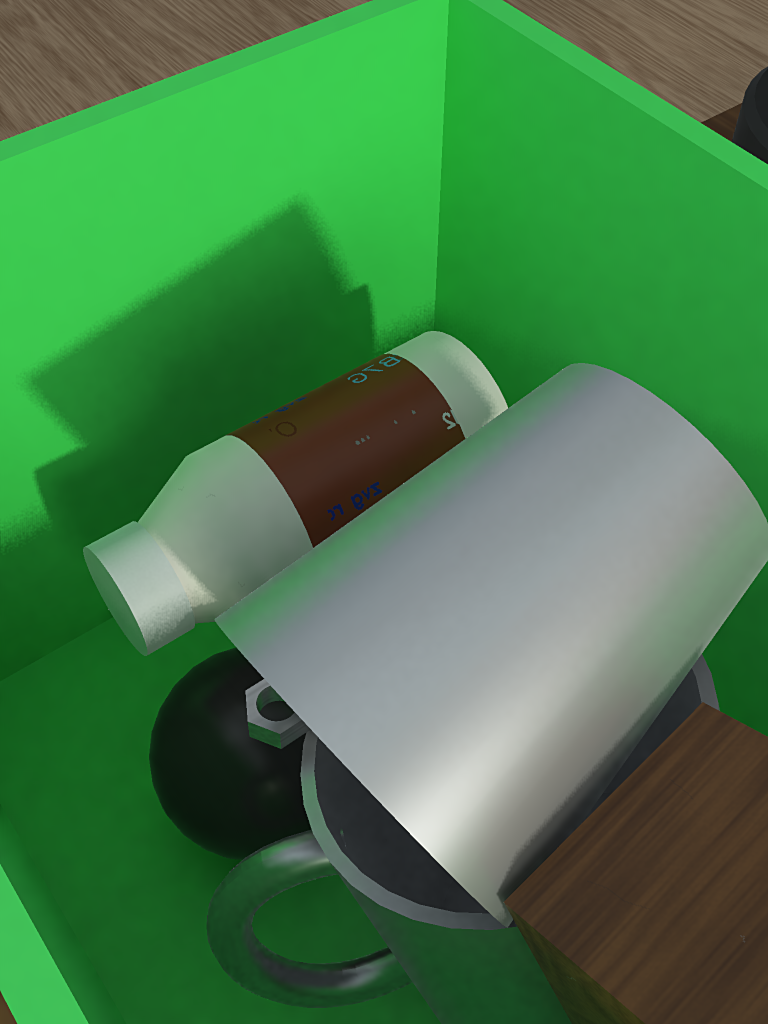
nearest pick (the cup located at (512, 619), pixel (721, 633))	the cup located at (512, 619)
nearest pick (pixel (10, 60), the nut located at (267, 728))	the nut located at (267, 728)
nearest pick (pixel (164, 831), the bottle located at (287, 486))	the bottle located at (287, 486)
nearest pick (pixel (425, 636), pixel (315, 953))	pixel (425, 636)
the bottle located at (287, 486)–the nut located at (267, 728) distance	61 mm
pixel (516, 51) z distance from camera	274 mm
